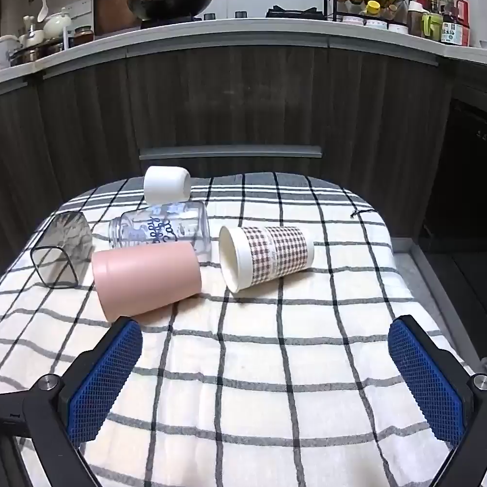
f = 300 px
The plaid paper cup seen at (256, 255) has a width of 5.7cm.
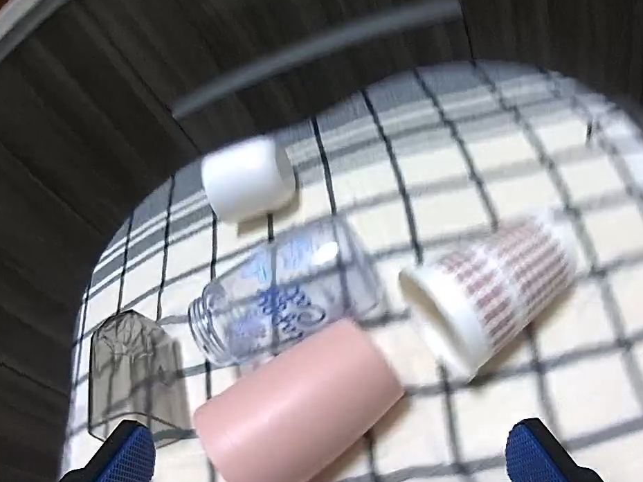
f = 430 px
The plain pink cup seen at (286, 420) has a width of 6.7cm.
